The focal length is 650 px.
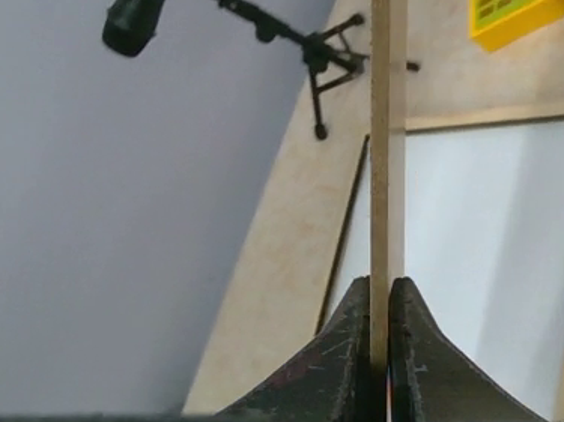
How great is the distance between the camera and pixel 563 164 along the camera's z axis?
517mm

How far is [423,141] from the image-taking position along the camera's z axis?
2.215 ft

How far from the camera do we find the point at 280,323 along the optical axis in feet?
2.622

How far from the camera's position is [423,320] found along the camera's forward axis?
0.367 ft

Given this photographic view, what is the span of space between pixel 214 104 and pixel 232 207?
0.496 feet

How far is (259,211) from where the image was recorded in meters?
0.924

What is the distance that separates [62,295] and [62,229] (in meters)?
0.085

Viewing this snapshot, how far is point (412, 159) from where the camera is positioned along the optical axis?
0.680 metres

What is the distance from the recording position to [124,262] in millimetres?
916

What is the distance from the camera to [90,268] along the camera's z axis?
89.6 cm

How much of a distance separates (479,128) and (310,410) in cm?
57.6

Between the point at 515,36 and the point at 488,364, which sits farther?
the point at 515,36

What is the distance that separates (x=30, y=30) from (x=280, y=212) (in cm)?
36.3

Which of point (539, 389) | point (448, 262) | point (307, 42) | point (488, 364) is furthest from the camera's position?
point (307, 42)

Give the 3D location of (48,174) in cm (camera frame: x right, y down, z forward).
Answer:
(-27.7, -4.5, 85.5)

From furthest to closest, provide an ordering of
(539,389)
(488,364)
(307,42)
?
(307,42) > (488,364) > (539,389)

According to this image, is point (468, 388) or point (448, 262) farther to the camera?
point (448, 262)

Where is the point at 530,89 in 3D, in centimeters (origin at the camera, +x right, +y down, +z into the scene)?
(23.2, -11.5, 57.8)

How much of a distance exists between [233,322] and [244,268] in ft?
0.243

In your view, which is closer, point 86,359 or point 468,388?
point 468,388

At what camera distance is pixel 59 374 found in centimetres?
90.1

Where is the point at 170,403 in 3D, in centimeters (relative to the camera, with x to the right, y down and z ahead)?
(-15.4, 27.6, 98.2)

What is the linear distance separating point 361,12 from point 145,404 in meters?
0.621
